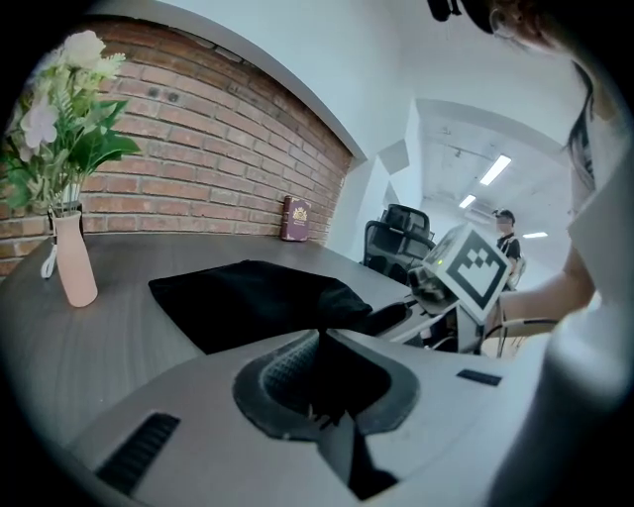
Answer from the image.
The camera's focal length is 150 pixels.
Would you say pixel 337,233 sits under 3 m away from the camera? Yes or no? Yes.
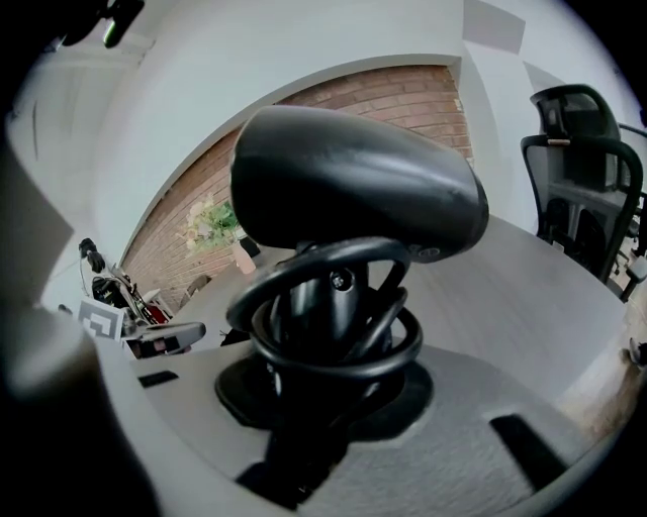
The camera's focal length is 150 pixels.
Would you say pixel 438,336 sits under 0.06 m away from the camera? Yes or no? No.
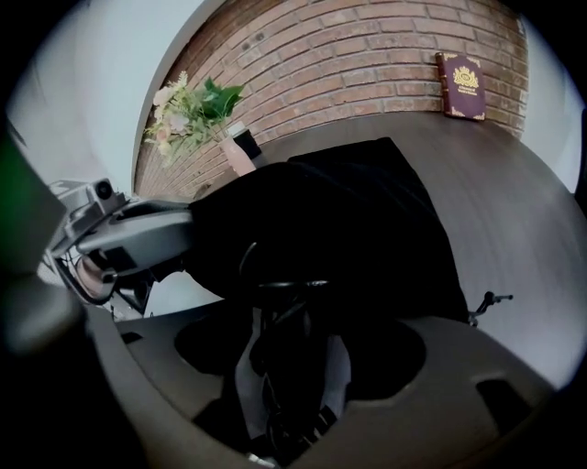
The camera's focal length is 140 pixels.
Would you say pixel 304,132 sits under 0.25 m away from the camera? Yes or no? No.
